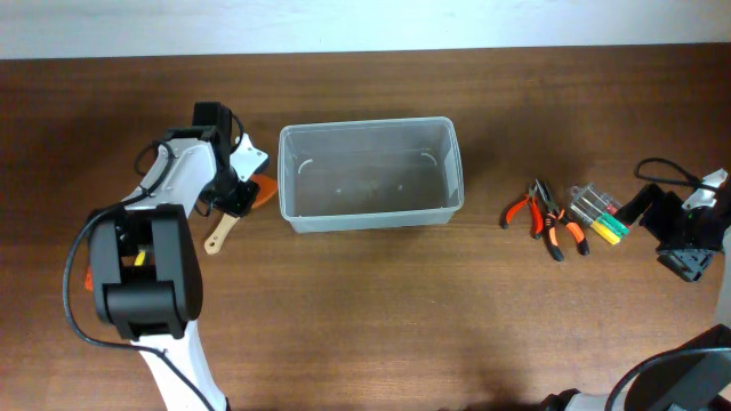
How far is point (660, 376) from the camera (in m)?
0.465
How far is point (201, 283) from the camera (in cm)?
57.5
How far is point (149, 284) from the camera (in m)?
0.524
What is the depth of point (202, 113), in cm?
78.7
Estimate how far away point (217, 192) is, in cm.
82.0
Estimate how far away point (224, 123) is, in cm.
80.9
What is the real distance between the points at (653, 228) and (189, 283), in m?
0.604
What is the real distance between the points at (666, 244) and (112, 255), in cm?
69.0
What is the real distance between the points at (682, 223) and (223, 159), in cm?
62.2
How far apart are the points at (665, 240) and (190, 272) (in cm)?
61.6
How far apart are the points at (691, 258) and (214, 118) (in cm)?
70.8
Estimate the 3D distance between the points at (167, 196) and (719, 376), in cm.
53.3
